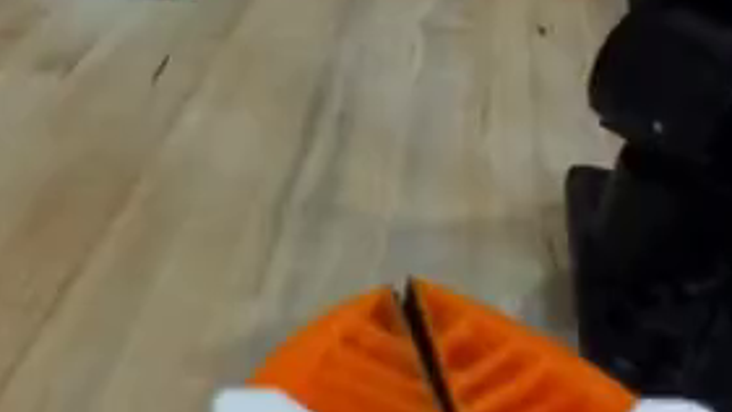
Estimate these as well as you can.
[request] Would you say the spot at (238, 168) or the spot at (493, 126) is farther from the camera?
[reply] The spot at (493, 126) is further.
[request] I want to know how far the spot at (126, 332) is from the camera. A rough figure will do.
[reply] About 0.43 meters from the camera.
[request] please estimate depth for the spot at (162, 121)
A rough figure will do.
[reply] The depth is 0.61 meters.
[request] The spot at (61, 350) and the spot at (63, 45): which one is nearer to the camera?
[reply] Going with the spot at (61, 350).
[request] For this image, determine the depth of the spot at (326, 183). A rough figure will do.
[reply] I'd estimate 0.57 meters.
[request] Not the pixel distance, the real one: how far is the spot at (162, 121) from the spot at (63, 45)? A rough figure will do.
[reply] Roughly 0.13 meters in a straight line.
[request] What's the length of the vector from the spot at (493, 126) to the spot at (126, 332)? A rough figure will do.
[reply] The distance is about 0.33 meters.
